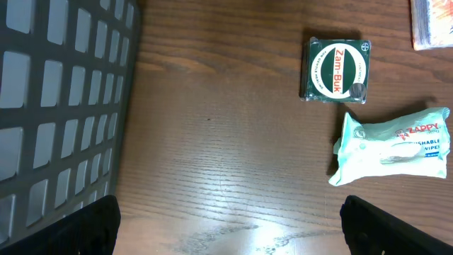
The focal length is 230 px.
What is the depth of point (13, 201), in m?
0.130
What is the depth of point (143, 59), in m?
0.268
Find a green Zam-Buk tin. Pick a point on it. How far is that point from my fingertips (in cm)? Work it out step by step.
Where the fingertips would meet: at (226, 209), depth: about 9.5 cm
Green Zam-Buk tin: at (335, 59), depth: about 23.2 cm
Forward = object depth - fingertip depth = 23.2 - 9.5 = 13.7 cm
Right of the fingertips: about 11.0 cm
Down from the fingertips: about -10.3 cm
Distance = sqrt(forward^2 + right^2 + down^2) = sqrt(13.7^2 + 11.0^2 + (-10.3)^2) = 20.4 cm
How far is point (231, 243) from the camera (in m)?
0.284
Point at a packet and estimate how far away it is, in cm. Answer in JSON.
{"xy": [398, 146], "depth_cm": 22.5}
